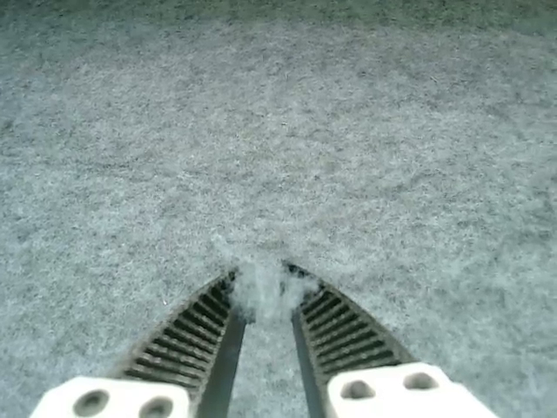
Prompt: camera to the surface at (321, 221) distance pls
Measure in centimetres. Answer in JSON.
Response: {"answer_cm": 20.3}

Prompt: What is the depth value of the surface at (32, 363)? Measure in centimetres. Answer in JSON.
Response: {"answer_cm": 17.9}

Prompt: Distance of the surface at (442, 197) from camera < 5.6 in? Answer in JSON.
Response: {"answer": false}

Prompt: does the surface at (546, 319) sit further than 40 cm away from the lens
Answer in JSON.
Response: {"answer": false}

